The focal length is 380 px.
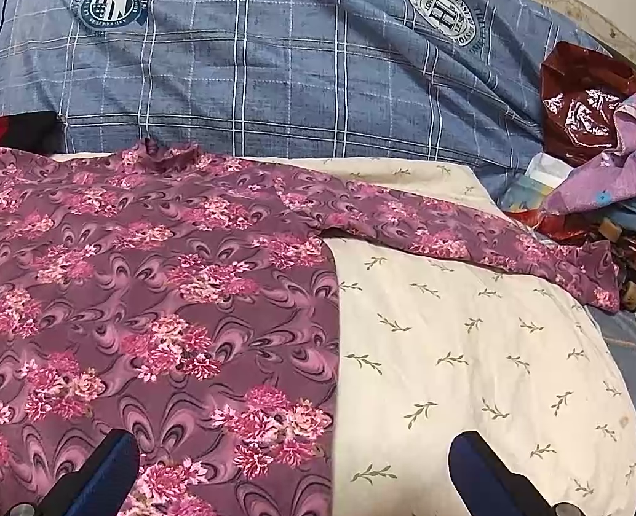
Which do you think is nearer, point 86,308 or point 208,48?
point 86,308

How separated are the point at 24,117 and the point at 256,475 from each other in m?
0.626

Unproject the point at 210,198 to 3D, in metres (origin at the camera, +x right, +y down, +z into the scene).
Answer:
(-0.108, -0.064, 0.375)

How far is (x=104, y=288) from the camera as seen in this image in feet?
0.847

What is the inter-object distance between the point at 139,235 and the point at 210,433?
0.204m

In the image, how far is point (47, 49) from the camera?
44.6cm

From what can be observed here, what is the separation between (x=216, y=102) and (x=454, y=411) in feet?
1.628

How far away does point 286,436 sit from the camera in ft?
0.641

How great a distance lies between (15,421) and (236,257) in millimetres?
212

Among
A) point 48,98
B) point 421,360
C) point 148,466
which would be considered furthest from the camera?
point 48,98

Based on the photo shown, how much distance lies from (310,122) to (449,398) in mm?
427

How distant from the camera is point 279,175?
45.9cm

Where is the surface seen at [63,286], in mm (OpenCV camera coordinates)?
(-202, 15, 253)

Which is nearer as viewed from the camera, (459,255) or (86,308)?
(86,308)

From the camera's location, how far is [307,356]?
0.237 m

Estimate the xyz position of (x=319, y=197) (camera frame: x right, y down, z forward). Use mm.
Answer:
(2, -68, 421)

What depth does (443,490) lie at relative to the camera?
0.181 metres

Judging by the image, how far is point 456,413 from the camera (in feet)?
0.720

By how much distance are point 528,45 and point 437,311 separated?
546mm

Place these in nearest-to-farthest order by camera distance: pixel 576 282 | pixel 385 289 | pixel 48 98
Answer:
pixel 385 289 < pixel 576 282 < pixel 48 98

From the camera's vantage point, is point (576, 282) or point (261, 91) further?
point (261, 91)

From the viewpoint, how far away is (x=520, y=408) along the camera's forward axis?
230 mm

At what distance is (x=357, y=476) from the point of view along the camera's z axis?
18.6cm
